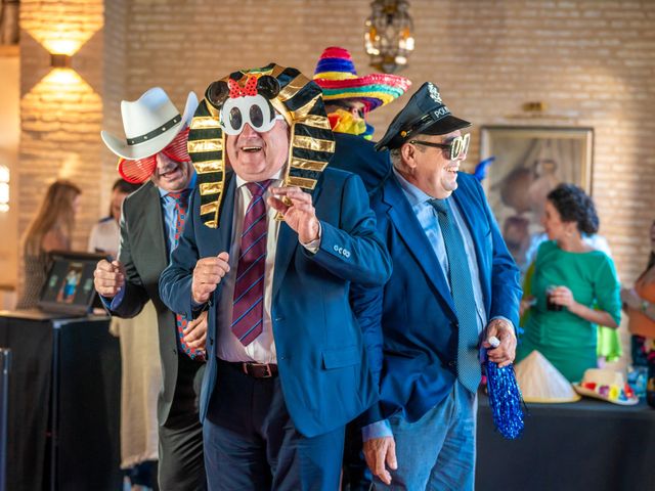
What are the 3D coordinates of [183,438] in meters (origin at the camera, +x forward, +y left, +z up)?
(2.88, 0.49, -0.65)

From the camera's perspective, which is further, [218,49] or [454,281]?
[218,49]

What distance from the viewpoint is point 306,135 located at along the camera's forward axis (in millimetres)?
2070

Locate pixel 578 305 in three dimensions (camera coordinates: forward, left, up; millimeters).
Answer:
(4402, -1303, -311)

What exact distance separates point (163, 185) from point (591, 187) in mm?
5918

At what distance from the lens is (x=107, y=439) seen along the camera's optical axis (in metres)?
4.26

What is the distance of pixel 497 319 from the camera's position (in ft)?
8.08

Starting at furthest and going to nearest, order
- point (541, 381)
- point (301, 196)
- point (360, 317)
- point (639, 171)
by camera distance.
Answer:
point (639, 171) → point (541, 381) → point (360, 317) → point (301, 196)

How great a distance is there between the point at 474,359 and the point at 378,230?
1.52 feet

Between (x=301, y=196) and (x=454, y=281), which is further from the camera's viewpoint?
(x=454, y=281)

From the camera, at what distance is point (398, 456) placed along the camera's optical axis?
234cm

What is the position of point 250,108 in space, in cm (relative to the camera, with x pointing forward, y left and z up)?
(206, 19, 33)

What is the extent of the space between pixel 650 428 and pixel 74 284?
9.27 ft

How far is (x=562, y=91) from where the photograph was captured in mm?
8062

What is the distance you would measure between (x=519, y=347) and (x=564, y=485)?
113 cm

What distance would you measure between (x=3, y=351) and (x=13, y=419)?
863mm

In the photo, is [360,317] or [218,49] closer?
[360,317]

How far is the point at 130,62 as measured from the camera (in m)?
8.55

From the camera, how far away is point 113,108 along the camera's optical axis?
8.20m

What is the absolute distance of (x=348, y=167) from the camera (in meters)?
2.68

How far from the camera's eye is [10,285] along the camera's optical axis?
9133 millimetres

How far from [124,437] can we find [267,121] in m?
2.55

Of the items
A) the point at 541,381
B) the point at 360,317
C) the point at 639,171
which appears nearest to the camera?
the point at 360,317
